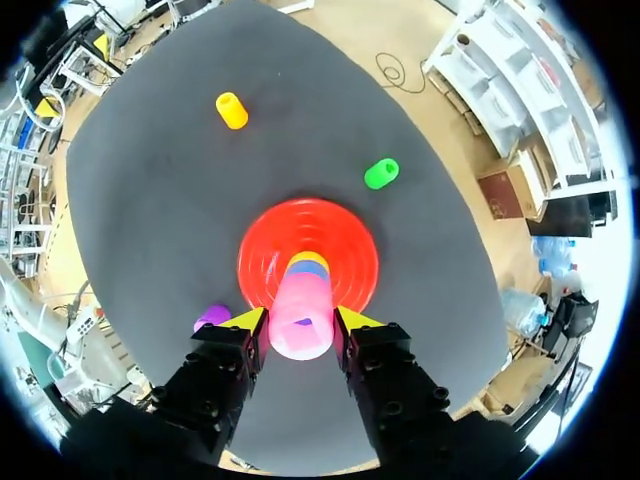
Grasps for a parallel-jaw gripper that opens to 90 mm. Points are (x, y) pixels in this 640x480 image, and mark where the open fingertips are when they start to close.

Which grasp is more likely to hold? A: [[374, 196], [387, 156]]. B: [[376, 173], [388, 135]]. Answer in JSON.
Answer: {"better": "A", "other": "finger_hits_object"}

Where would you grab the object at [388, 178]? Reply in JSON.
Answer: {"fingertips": [[367, 160], [390, 190]]}

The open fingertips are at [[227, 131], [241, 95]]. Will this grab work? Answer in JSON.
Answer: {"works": true}

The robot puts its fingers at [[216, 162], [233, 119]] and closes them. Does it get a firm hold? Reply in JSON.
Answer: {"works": false, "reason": "finger_hits_object"}

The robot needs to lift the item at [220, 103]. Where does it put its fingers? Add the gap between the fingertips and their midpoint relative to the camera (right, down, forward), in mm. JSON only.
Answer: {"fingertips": [[217, 123], [249, 103]], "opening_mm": 50, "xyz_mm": [-100, -162, 239]}

